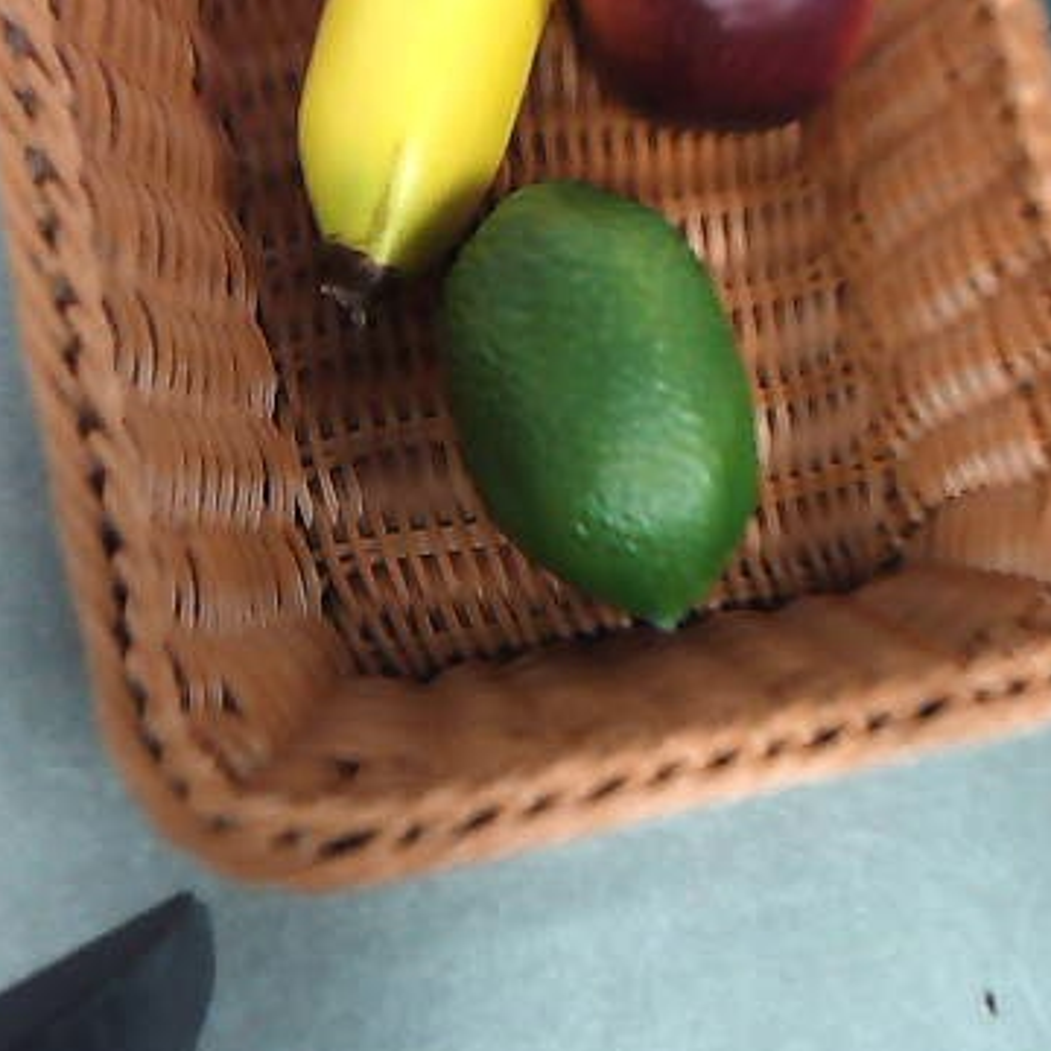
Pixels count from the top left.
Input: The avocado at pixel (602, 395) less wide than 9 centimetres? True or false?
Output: True
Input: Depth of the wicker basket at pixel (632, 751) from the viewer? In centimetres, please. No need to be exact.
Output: It's about 23 centimetres away.
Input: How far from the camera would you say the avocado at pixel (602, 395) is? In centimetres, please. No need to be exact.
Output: About 24 centimetres.
